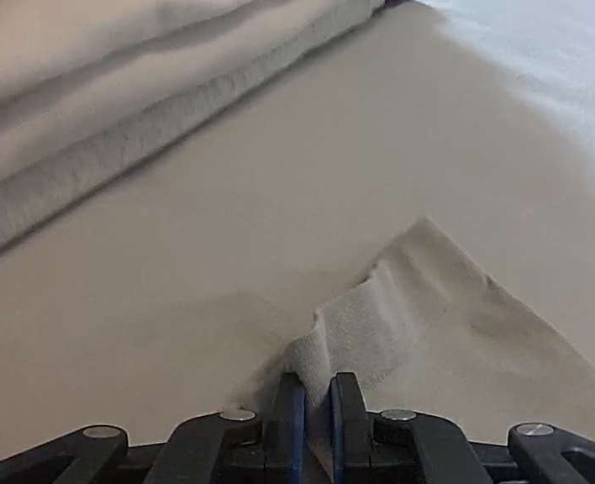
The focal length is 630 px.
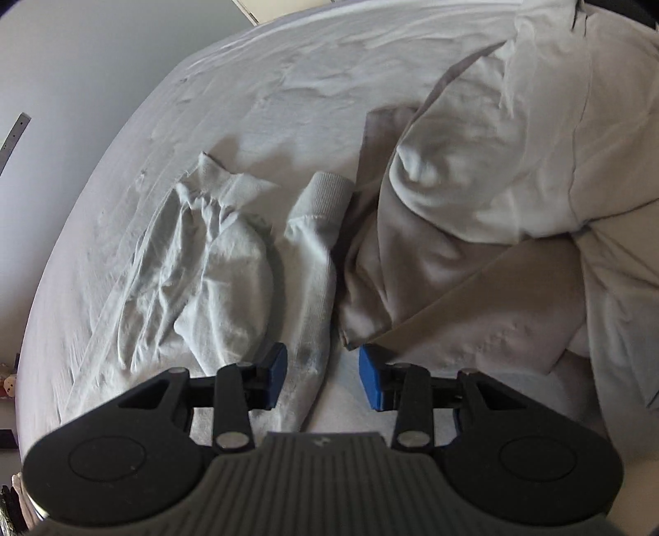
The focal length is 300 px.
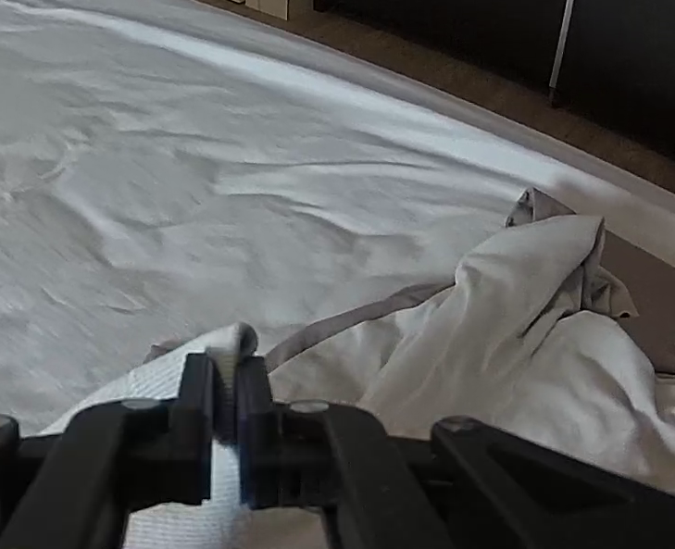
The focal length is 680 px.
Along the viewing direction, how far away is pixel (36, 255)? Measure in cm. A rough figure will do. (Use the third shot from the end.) 20 centimetres
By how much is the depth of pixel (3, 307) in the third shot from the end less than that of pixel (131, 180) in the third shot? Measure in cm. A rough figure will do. 30 centimetres
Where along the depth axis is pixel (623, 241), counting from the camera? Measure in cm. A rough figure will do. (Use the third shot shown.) 46 centimetres
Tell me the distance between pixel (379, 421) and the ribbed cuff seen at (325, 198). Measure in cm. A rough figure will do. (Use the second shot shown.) 15 centimetres
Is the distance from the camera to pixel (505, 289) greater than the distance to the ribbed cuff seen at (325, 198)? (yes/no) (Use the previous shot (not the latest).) No
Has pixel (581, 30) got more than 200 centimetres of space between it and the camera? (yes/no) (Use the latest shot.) No
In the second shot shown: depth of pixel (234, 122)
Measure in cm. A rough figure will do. 37 centimetres
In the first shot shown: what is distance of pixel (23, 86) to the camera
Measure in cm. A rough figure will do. 15 centimetres
